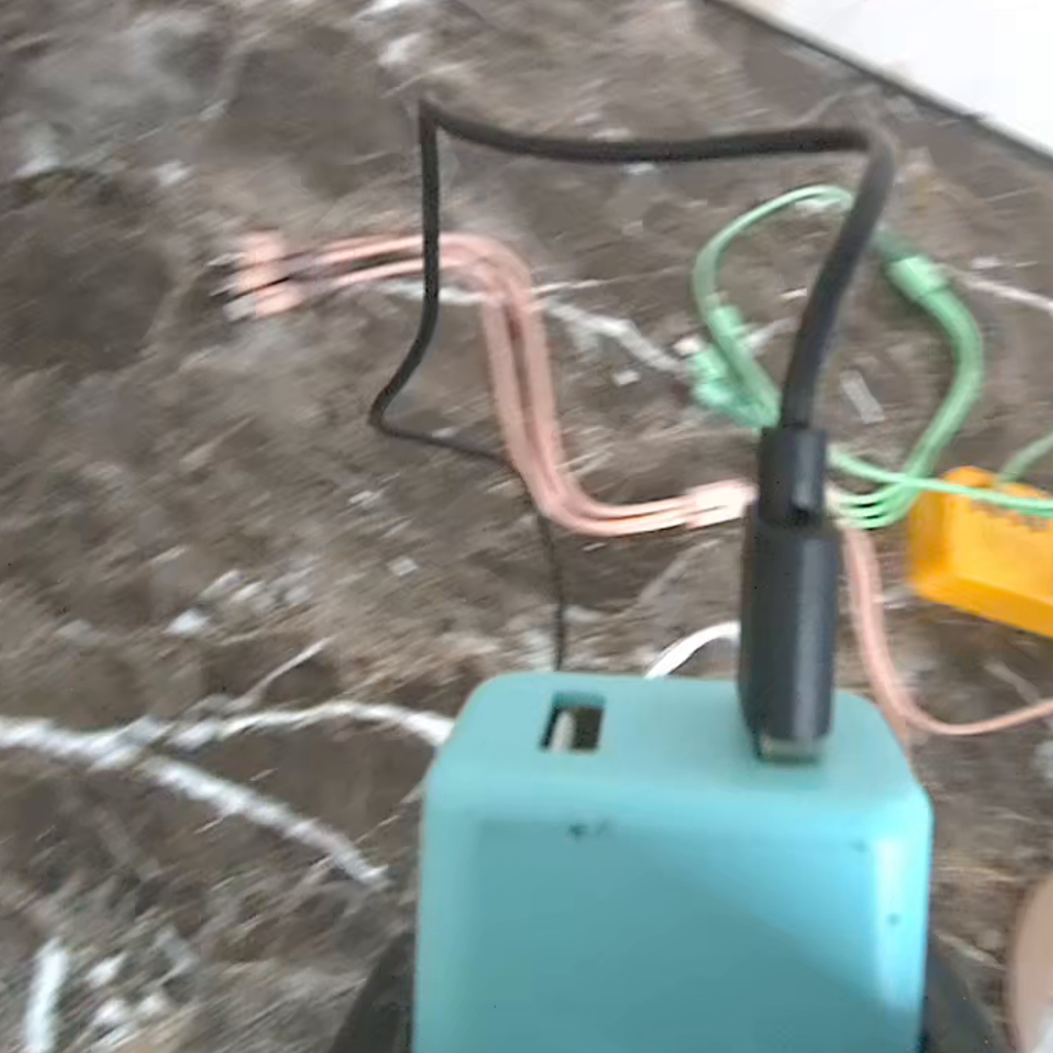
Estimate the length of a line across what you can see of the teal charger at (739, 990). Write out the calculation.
Physical span ≈ 4.0 cm
Opposite edges: (414, 976), (921, 999)
Span in pixels = √((921 − 414)² + (999 − 976)²) = 508 px
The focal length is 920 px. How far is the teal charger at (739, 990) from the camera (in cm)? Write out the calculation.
Distance from the camera = focal length × physical span / span in pixels = 920 × 4.0 / 508 = 7.2 cm
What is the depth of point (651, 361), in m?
0.400
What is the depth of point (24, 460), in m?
0.298
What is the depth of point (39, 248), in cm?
32.3
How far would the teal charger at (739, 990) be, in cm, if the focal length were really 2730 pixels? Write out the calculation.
Distance from the camera = focal length × physical span / span in pixels = 2730 × 4.0 / 508 = 21.5 cm
